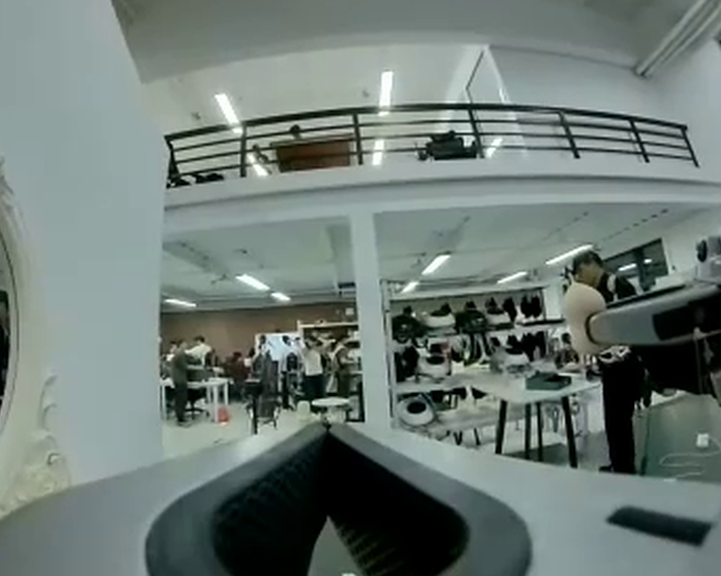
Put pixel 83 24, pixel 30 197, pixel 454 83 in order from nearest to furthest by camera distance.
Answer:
1. pixel 30 197
2. pixel 83 24
3. pixel 454 83

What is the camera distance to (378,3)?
3.211m

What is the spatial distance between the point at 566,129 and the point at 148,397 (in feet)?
15.304

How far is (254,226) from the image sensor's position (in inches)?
121.17

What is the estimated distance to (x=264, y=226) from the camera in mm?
3109

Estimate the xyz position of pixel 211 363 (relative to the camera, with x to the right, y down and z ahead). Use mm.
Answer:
(-2620, 1393, 5231)

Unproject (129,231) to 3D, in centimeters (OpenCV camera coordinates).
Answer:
(-73.4, -17.7, 84.8)

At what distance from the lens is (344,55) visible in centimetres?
402.4

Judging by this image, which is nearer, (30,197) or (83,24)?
(30,197)

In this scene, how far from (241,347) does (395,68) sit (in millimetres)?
5302

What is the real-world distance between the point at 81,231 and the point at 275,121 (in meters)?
3.242

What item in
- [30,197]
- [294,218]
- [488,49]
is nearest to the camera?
[30,197]

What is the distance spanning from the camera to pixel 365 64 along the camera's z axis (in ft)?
13.762

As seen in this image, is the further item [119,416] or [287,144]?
[287,144]

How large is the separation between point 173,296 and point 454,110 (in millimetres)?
5180

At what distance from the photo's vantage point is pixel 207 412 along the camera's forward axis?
500.9 cm

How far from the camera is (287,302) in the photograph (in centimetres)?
559.0

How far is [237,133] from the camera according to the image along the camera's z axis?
325.5 cm

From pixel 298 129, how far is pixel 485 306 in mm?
2866

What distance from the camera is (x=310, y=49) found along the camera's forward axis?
3.535 metres

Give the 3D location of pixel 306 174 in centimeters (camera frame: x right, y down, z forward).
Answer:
(-50.9, -111.0, 293.4)

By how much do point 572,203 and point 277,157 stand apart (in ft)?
10.933
